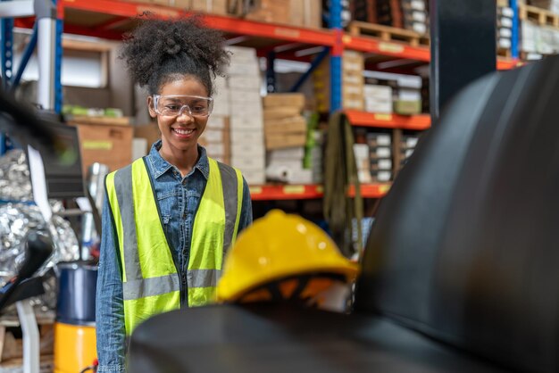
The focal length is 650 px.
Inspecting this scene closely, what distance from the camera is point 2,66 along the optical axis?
3.88 meters

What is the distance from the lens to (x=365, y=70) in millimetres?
6598

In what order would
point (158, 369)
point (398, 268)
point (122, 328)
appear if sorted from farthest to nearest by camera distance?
point (122, 328) > point (398, 268) > point (158, 369)

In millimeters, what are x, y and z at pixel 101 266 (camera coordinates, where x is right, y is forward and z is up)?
(-473, 1729, -212)

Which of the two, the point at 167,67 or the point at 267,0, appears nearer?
the point at 167,67

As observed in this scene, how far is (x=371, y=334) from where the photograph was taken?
36.5 inches

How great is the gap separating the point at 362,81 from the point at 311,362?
177 inches

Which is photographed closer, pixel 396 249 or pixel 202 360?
pixel 202 360

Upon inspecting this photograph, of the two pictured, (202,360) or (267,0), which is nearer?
(202,360)

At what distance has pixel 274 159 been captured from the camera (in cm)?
464

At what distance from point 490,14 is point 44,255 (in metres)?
1.07

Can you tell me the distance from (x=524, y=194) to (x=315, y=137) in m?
4.03

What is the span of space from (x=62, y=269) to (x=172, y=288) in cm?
110

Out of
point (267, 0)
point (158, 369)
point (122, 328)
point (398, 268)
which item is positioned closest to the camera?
point (158, 369)

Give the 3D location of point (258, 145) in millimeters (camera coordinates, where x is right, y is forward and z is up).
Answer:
(-143, 4445, 283)

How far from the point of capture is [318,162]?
4914 millimetres

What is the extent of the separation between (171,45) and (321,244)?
1204mm

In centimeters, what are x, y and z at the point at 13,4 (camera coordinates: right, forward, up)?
(-129, 317, 89)

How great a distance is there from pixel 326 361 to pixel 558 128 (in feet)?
1.44

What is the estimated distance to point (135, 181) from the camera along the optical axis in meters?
1.75

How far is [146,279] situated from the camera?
5.58 ft

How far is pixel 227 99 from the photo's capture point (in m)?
4.31

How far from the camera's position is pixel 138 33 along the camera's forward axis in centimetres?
195
